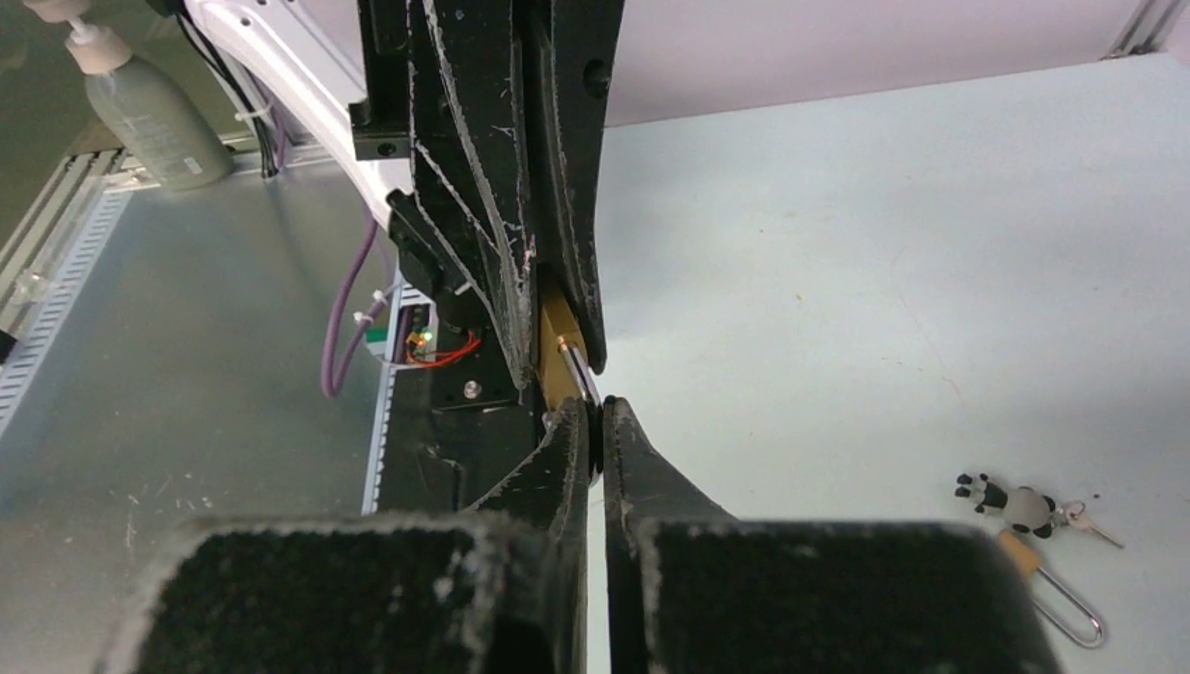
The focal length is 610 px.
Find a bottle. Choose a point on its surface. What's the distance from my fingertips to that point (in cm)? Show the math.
Where the fingertips would meet: at (597, 409), depth ≈ 14.9 cm
Bottle: at (146, 111), depth ≈ 60.6 cm
Ahead = object depth - fingertip depth = 60.6 - 14.9 = 45.7 cm
Right of the fingertips ≈ -46.0 cm
Down from the fingertips ≈ -24.8 cm
Straight-line distance = √(ahead² + right² + down²) = √(45.7² + (-46.0)² + (-24.8)²) = 69.4 cm
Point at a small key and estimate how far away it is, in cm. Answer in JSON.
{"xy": [1079, 520], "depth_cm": 39.1}
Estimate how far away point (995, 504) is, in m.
0.393
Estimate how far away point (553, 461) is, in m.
0.099
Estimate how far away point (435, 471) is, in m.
0.455
